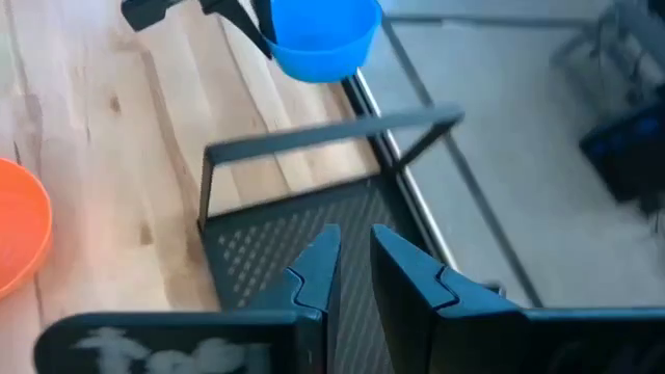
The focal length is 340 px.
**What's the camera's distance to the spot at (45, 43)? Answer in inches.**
approximately 13.6 inches

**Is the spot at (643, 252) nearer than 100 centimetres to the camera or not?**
no

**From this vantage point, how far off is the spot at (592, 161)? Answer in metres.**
approximately 2.136 metres

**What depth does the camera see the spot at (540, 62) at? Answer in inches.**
approximately 96.9 inches

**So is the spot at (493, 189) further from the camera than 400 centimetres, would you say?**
no

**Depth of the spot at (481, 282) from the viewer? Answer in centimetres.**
approximately 147.4 centimetres

